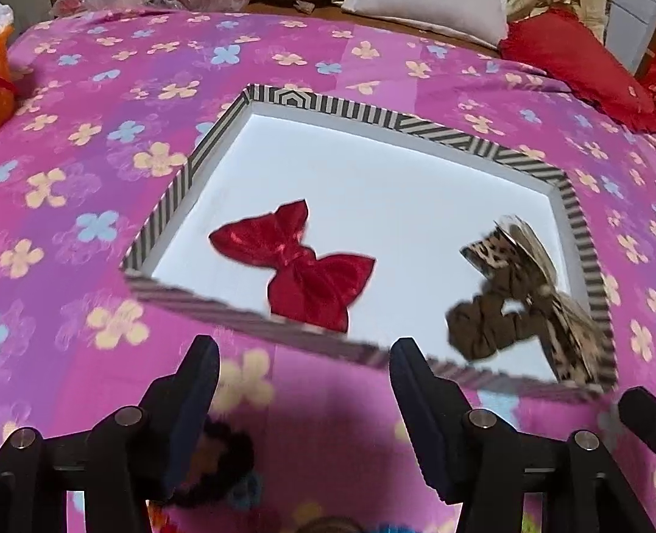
The range offset of pixel (349,221) beyond the leopard ribbon at pixel (520,297) is 1.9 inches.
The range offset of the red cushion at pixel (581,64) beyond the red bow at pixel (296,262) is 13.6 inches.
The range offset of pixel (622,304) beyond pixel (250,306) is 1.8 inches.
The range offset of pixel (142,101) beyond pixel (469,325) is 5.1 inches.
The range offset of pixel (476,260) beyond pixel (299,384) is 2.6 inches.
